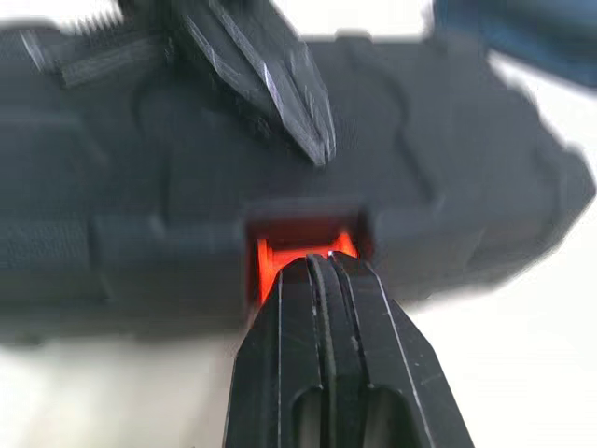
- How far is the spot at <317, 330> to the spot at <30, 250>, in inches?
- around 3.0 inches
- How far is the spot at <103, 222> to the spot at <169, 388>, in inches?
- around 2.6 inches
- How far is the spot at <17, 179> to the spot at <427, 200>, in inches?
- around 4.6 inches
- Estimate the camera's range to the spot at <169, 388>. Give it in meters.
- around 0.126 meters
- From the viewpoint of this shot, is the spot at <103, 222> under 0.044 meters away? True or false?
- false
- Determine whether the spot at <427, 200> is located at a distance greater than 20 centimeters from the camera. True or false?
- false
